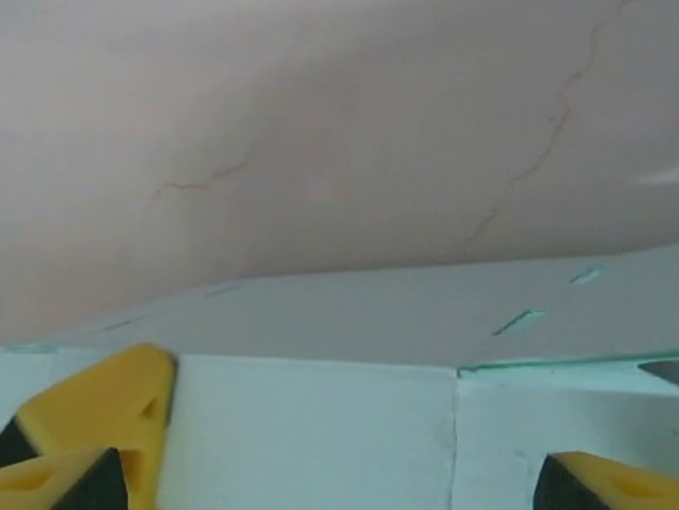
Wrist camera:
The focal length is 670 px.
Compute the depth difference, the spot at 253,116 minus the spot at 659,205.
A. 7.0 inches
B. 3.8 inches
B
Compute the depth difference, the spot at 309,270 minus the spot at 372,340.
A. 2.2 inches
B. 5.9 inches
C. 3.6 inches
B
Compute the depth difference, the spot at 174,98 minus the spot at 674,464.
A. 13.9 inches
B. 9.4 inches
B
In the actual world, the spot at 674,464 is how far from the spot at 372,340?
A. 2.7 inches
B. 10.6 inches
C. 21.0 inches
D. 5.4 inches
A
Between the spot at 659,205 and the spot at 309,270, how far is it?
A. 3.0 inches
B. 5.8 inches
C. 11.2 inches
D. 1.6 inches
B
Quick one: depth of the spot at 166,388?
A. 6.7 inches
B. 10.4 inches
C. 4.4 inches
A
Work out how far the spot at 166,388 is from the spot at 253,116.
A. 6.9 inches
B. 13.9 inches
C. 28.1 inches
A
